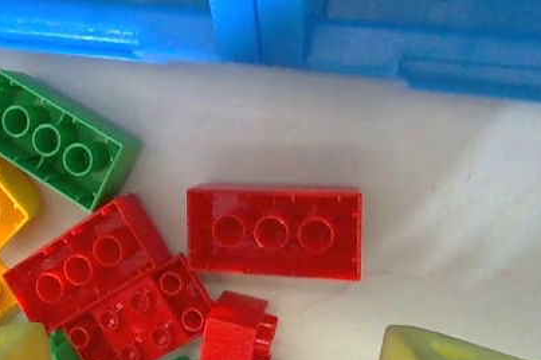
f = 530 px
is the green studded plastic brick @ (30, 124) farther than 0.4 m from the gripper fingertips, measured straight-line?
No
Across the image, toward the green studded plastic brick @ (30, 124), which way does the red lego @ (244, 229) need to go? Left or right?
Left
Which way does the green studded plastic brick @ (30, 124) have to go in the picture to reach the red lego @ (244, 229)? Up or down?
Down
i'm wondering: would 0.2 m forward take the fingertips past the red lego @ (244, 229)?
Yes
